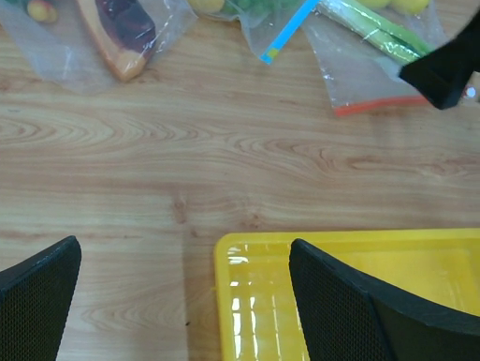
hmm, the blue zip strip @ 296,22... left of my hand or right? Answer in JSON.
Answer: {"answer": "right"}
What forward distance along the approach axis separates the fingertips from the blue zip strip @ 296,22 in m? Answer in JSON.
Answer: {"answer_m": 0.383}
